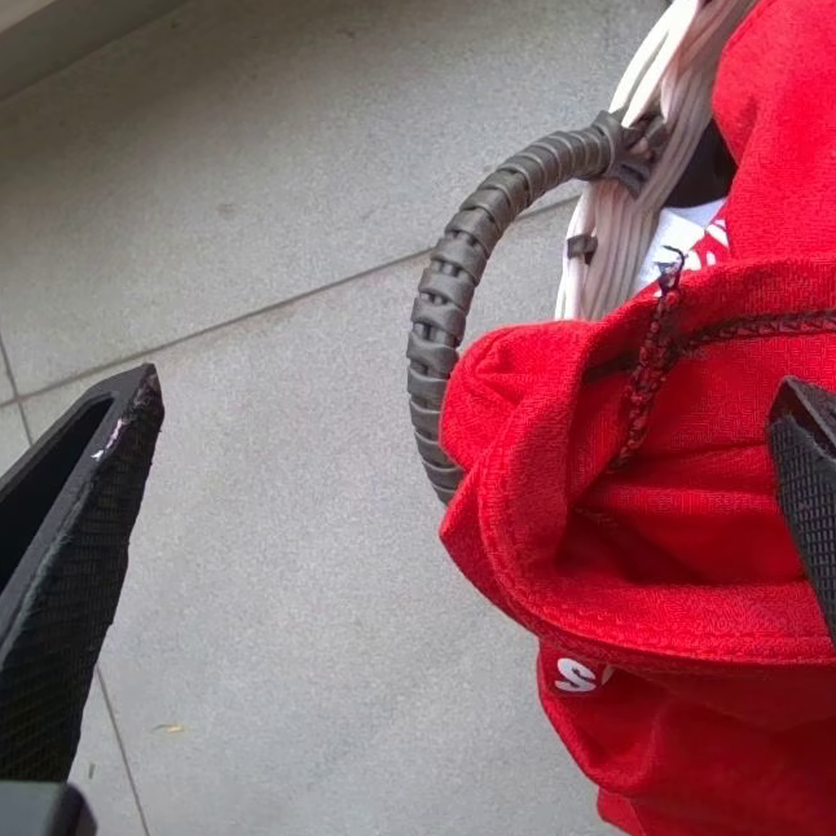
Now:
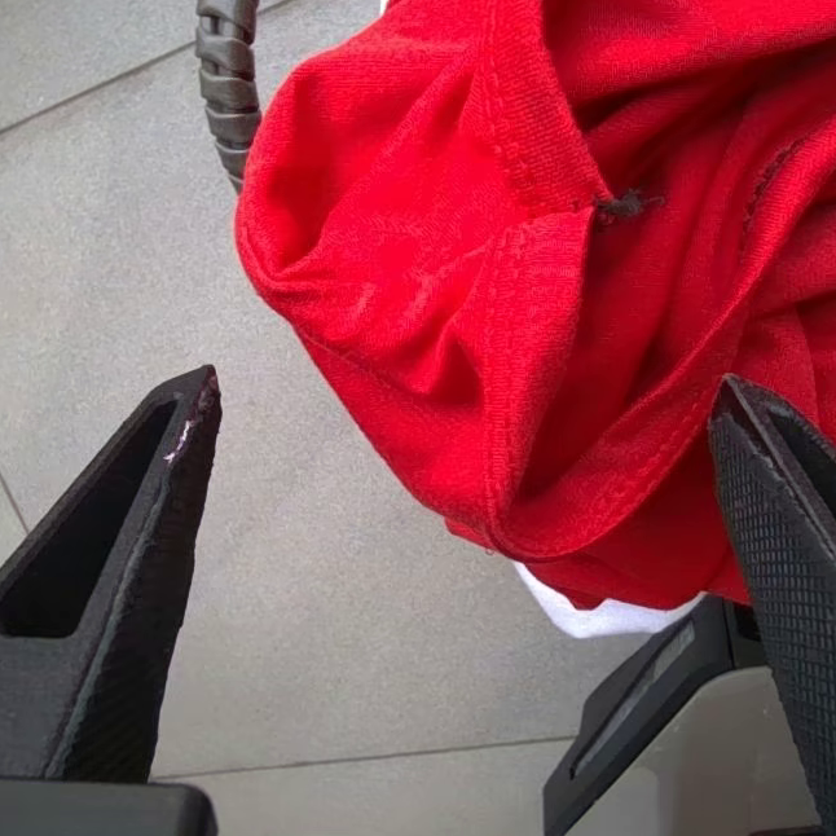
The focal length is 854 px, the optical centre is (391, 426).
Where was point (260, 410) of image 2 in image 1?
[366, 631]
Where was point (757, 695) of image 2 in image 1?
out of view
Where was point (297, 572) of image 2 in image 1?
[388, 807]
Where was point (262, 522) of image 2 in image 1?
[356, 748]
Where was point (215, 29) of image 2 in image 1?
[424, 339]
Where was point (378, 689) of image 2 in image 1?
out of view
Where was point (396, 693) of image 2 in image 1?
out of view
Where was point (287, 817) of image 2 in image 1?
out of view
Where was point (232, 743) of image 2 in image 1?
out of view
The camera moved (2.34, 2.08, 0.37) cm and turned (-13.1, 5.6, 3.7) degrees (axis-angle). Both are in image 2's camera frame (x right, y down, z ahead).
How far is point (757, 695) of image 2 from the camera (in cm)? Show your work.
In image 1: out of view, so can't triangulate
Estimated depth: about 38.4 cm
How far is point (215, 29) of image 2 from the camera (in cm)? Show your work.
In image 1: (424, 339)
Lens distortion: small
With the camera's turn undone = (424, 339) rotated by (13.1, -5.6, -3.7) degrees = (327, 134)
Shift in x = 327 - 215 = 112 px
Pixels from centre = 327 - 391 = -64 px
Depth = (focal length * move right - pixels from centre * move ahead) / shift = (854 * 2.34 - (-64) * 0.37) / 112 = (1998.36 - (-23.68)) / 112 = 2022.04 / 112 = 18.1 cm
